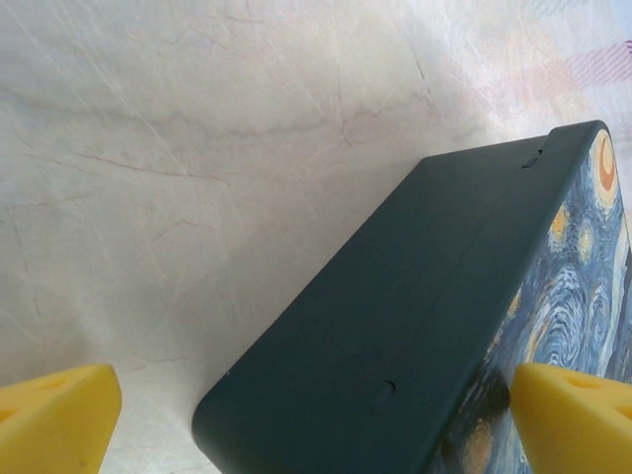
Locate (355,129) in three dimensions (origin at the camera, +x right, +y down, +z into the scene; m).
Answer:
(0.019, -0.047, 0.167)

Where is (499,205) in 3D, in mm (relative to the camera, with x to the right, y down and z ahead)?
(64, -11, 131)

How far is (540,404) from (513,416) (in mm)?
13

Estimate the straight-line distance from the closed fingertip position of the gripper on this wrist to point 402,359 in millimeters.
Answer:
23

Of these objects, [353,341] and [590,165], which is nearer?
[353,341]

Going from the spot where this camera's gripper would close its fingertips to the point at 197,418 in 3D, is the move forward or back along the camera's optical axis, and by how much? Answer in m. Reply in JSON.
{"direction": "forward", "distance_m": 0.024}

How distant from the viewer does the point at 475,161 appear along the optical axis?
16.7 centimetres

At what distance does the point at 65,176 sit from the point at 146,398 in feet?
0.217

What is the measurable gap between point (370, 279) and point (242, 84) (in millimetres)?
80

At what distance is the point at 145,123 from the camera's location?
0.112m

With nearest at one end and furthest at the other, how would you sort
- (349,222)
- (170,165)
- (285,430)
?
(285,430)
(170,165)
(349,222)

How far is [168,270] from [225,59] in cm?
7.1

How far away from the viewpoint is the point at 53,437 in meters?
0.071

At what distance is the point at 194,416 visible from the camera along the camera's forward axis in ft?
0.387

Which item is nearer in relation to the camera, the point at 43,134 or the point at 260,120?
the point at 43,134

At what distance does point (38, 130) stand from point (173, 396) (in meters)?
0.082

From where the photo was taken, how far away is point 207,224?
0.407 feet

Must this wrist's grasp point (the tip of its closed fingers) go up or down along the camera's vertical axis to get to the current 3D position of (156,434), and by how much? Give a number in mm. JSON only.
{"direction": "down", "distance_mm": 23}

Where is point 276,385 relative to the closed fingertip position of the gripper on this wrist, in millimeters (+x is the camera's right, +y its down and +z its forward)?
(-11, 7, 18)

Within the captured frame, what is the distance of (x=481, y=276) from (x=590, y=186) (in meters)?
0.065

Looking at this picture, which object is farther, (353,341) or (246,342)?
(246,342)

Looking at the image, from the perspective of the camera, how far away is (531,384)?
0.085 meters

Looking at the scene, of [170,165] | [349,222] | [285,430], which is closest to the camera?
[285,430]

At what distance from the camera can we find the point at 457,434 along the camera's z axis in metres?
0.080

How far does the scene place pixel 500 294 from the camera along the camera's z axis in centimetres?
9.8

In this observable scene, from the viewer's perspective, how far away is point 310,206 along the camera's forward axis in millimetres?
151

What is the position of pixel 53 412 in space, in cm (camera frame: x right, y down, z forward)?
(-4.8, 3.2, 7.1)
